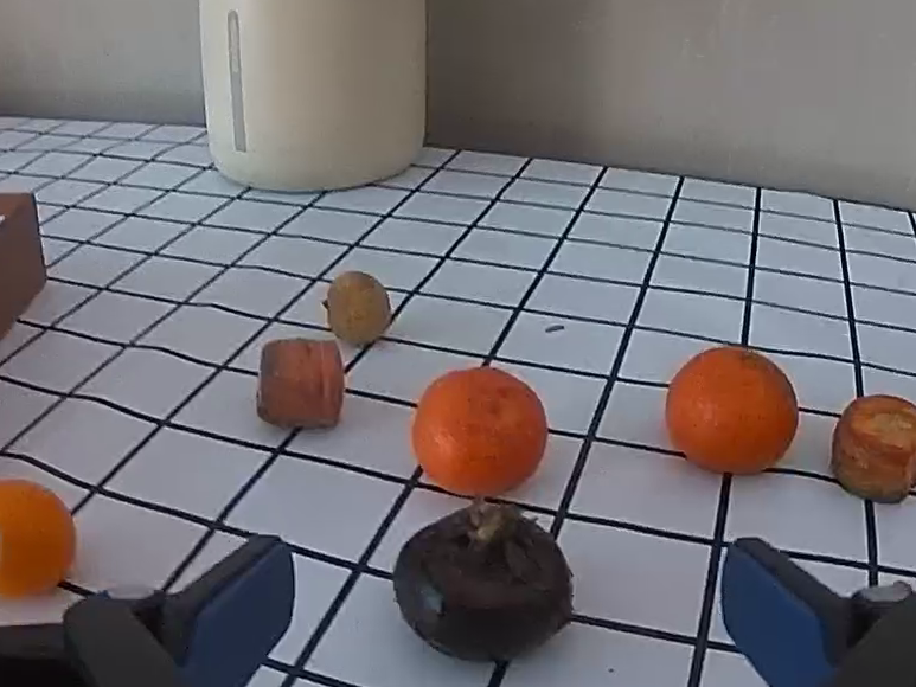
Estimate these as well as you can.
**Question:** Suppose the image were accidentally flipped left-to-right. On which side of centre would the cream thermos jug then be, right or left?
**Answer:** Right.

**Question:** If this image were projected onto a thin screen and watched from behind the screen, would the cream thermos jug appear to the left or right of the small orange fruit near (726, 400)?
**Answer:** Right.

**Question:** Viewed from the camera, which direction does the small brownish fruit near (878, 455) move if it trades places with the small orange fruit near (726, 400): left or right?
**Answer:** Left.

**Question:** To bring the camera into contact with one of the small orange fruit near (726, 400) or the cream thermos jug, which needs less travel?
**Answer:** The small orange fruit.

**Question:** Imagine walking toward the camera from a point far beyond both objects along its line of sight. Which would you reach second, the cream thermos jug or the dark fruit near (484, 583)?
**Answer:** The dark fruit.

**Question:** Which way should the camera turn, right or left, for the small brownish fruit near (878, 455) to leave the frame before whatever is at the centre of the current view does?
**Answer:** Left.

